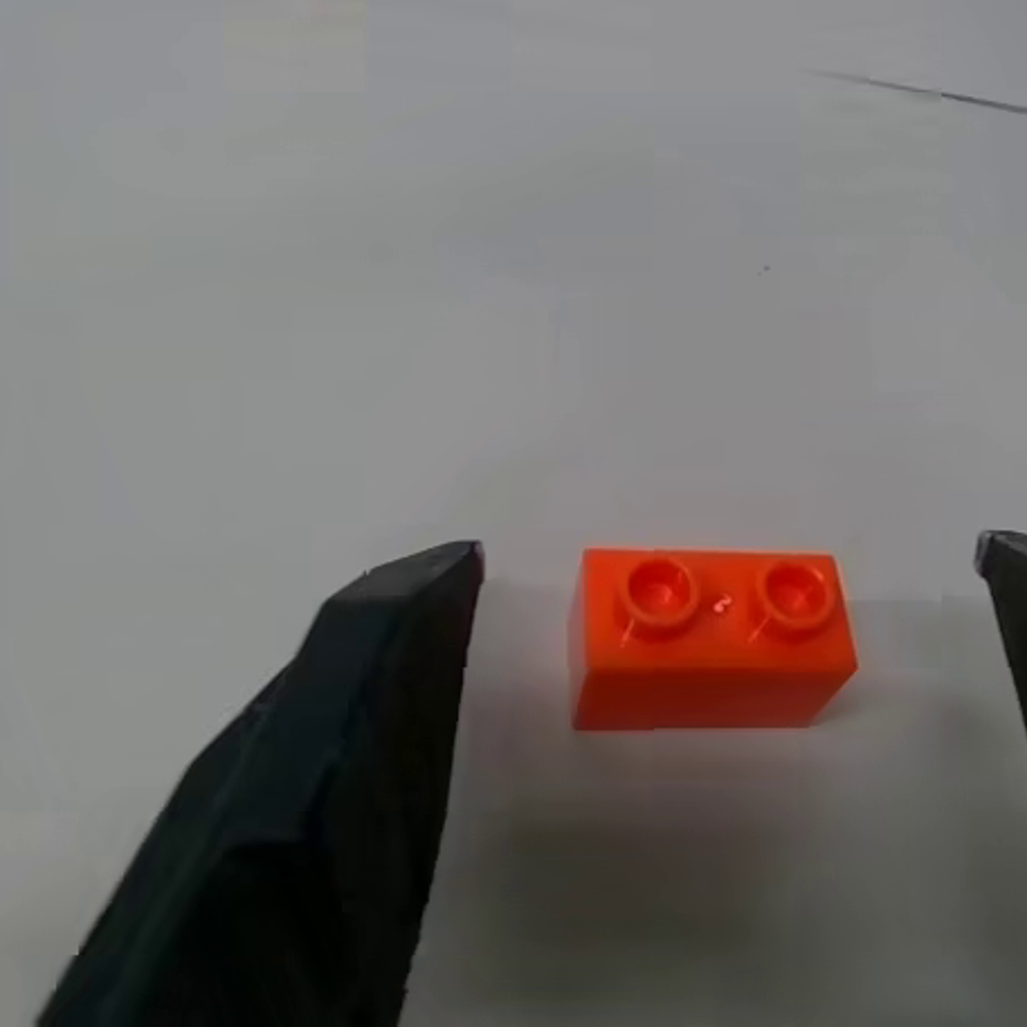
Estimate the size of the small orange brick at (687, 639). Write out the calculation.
True size ≈ 3.4 cm
Opposite edges: (576, 639), (852, 639)
Size in the image = 852 − 576 = 276 px
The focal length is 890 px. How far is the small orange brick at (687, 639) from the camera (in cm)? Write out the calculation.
Depth = focal length × true size ÷ size in the image = 890 × 3.4 ÷ 276 = 11.0 cm
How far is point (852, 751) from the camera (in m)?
0.118
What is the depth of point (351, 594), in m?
0.078
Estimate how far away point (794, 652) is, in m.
0.108
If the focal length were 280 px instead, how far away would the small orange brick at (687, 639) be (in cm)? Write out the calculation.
Depth = focal length × true size ÷ size in the image = 280 × 3.4 ÷ 276 = 3.4 cm
